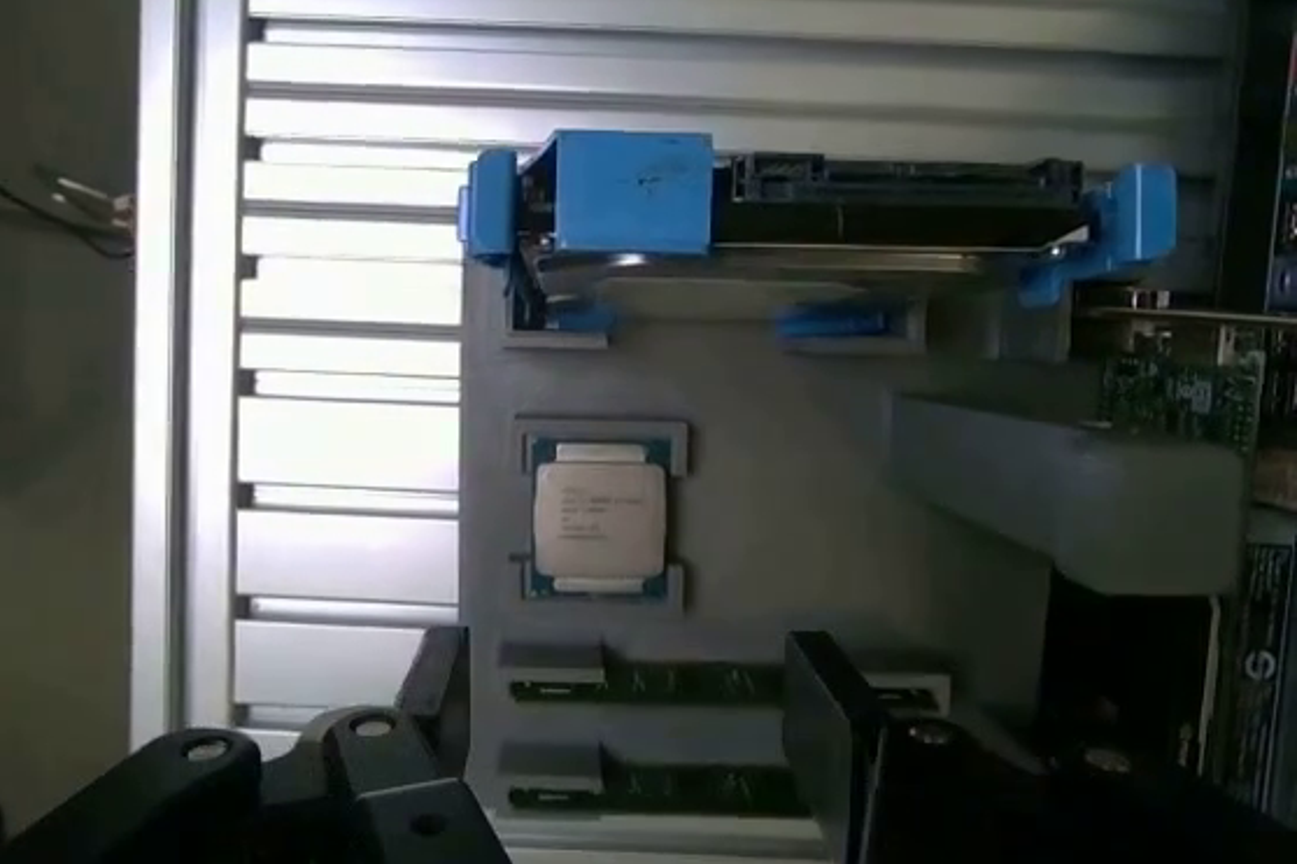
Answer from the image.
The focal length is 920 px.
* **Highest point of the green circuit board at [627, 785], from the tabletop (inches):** 0.6
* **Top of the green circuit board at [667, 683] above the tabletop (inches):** 1.0
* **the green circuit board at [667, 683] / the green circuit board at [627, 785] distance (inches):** 1.5
